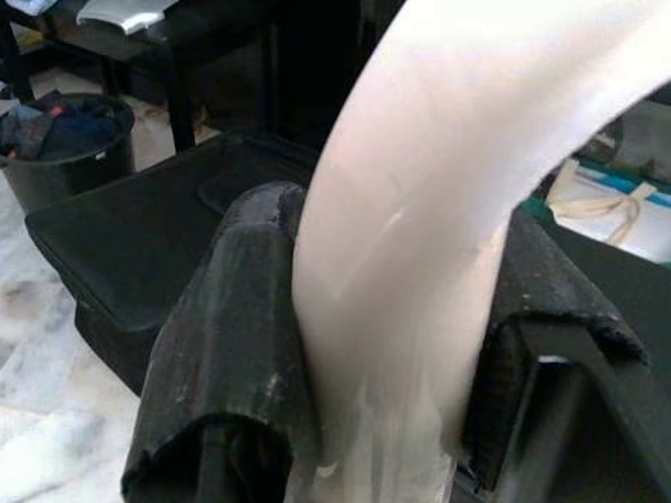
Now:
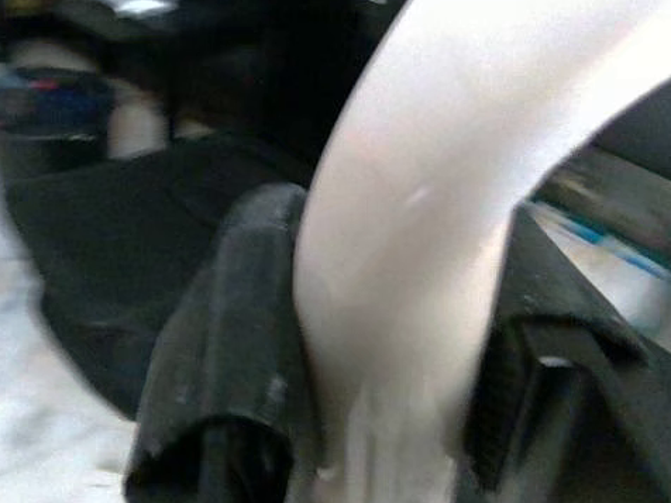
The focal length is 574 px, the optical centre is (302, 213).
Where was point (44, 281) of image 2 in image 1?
[75, 297]
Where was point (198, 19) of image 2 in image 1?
[197, 25]
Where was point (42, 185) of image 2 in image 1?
[70, 205]
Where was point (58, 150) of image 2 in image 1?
[81, 170]
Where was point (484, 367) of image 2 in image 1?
on the gripper
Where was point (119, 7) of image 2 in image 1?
[120, 25]
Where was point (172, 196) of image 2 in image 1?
[194, 200]
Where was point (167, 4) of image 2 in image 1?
[166, 16]
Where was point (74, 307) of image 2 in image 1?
[112, 317]
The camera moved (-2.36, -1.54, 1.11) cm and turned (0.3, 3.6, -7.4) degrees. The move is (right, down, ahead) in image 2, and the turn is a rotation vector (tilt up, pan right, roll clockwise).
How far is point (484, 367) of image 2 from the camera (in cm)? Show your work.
Match in image 1: it moves with the camera, so can't triangulate
Depth ≈ 6.6 cm
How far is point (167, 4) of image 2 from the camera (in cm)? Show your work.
Match in image 1: (166, 16)
Lens distortion: small
Without the rotation = (166, 16) rotated by (-0.3, -3.6, 7.4) degrees = (155, -2)
Parallax in x = 155 - 167 = -12 px
Pixels from centre = 155 - 302 = -147 px
Depth = (focal length × move right - pixels from centre × move ahead) / parallax = (574 × (-2.36) - (-147) × 1.11) / (-12) = (-1354.64 - (-163.17)) / (-12) = -1191.47 / (-12) = 99.3 cm
